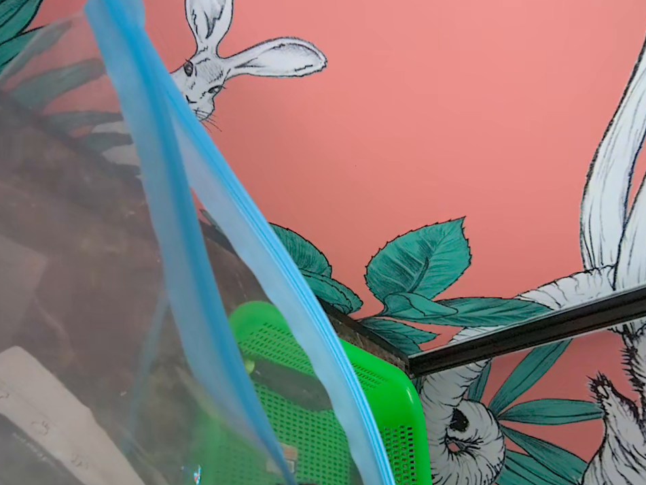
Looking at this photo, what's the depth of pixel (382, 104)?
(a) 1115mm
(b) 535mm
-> (b) 535mm
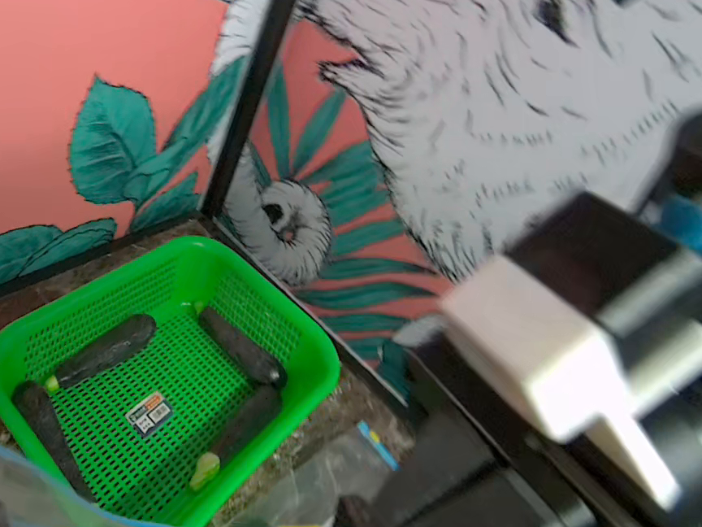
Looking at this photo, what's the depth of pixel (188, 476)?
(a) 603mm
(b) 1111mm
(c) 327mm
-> (a) 603mm
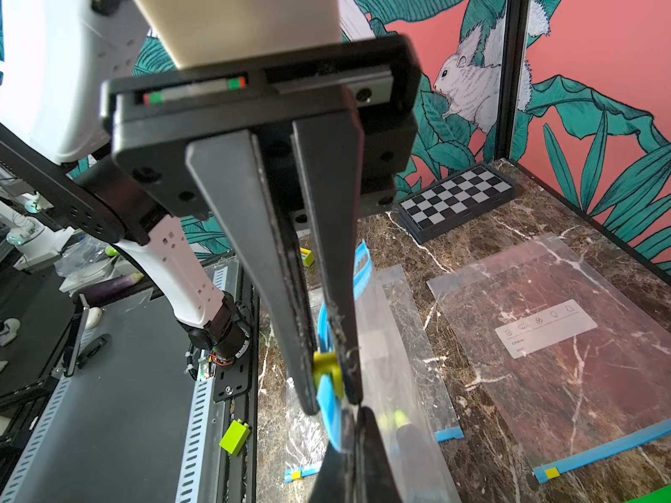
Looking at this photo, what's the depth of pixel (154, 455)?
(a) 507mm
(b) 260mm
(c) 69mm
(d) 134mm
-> (a) 507mm
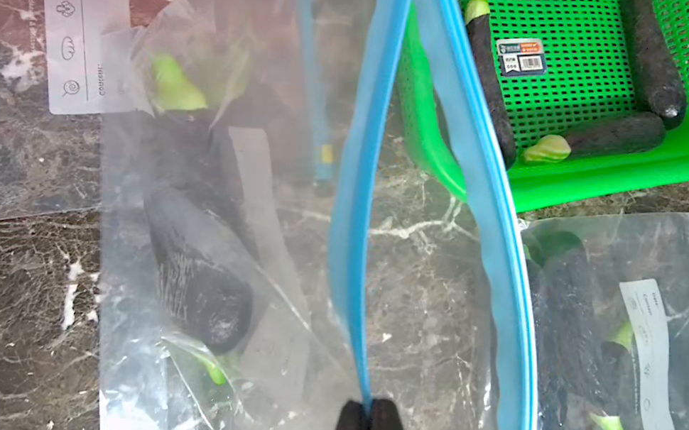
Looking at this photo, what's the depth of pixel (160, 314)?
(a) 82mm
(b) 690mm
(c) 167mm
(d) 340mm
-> (d) 340mm
